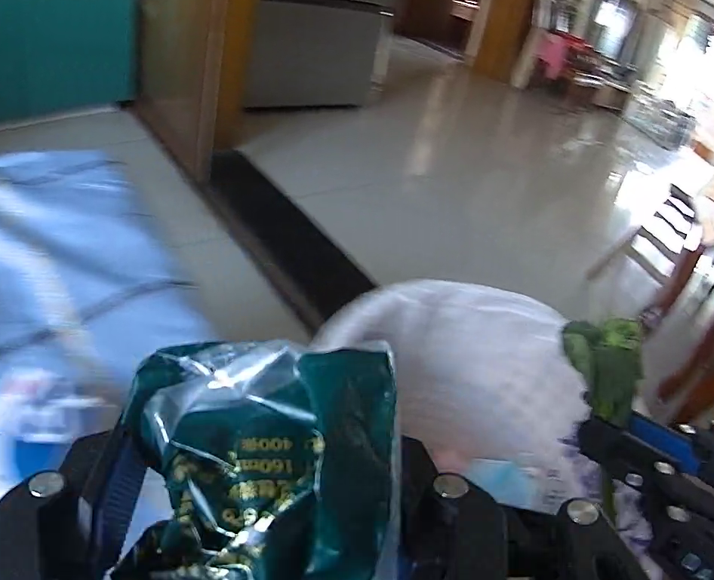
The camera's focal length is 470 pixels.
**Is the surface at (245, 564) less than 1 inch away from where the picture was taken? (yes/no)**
no

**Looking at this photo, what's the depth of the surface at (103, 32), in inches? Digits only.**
49.0

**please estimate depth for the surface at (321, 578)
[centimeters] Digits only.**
7.0

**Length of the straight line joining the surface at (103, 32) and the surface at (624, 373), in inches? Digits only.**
67.3

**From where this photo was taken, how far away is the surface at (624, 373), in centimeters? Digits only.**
16.7

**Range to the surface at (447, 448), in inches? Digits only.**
16.6

